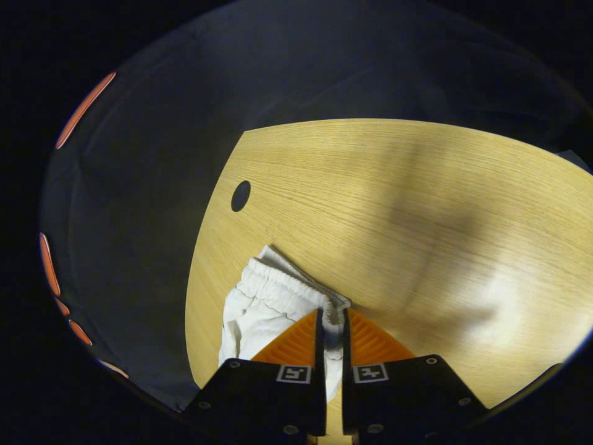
the spot at column 344, row 285 camera distance: 147 millimetres
estimated 3D distance, the spot at column 238, row 275 to the spot at column 351, row 130: 248 millimetres
the spot at column 196, row 141 distance from viewpoint: 344 millimetres
range offset the spot at column 238, row 275 behind the spot at column 351, row 130: 59 millimetres
distance from camera to the spot at column 364, row 348: 78 millimetres
